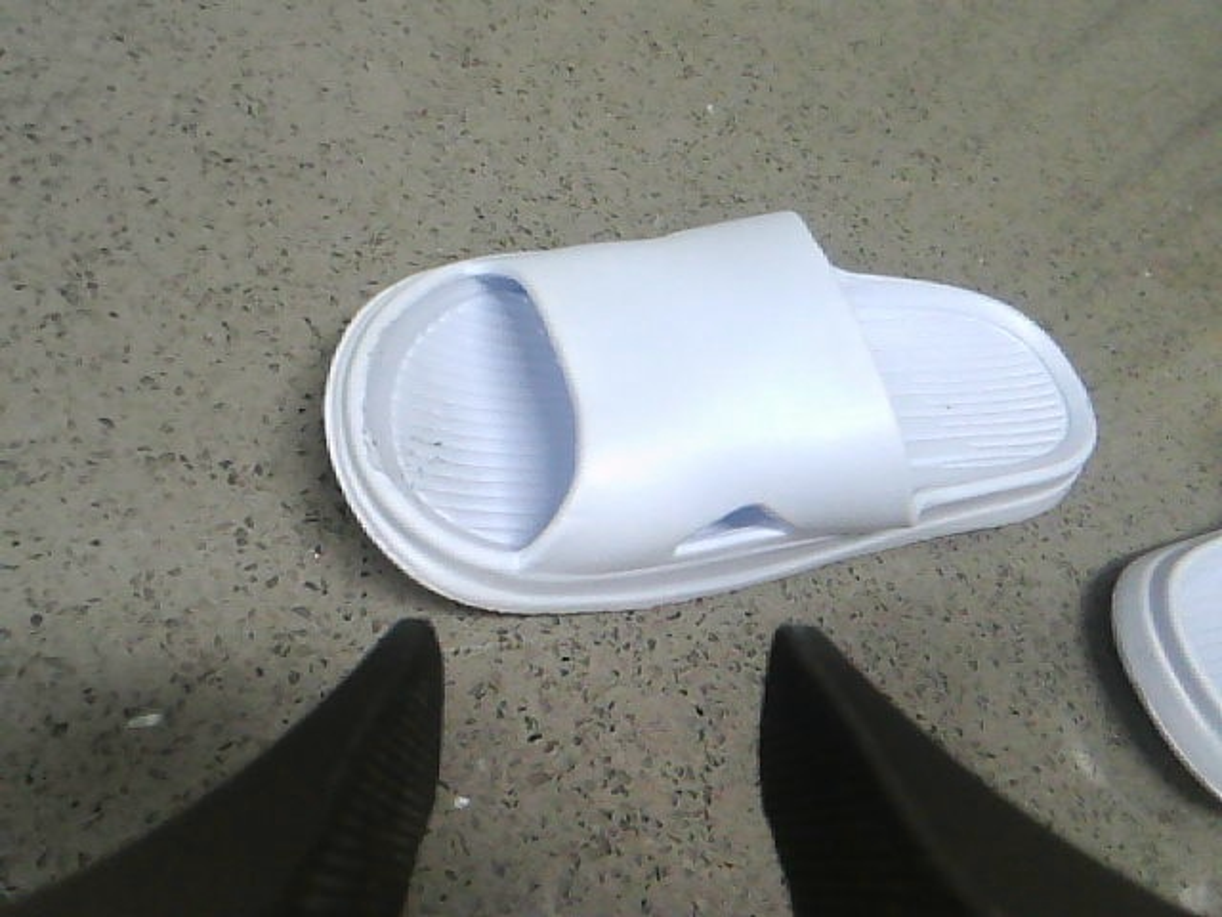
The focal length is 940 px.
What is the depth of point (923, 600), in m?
0.274
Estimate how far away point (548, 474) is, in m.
0.210
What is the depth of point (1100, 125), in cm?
47.1
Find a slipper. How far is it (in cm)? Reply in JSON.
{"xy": [697, 411], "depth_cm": 20.9}
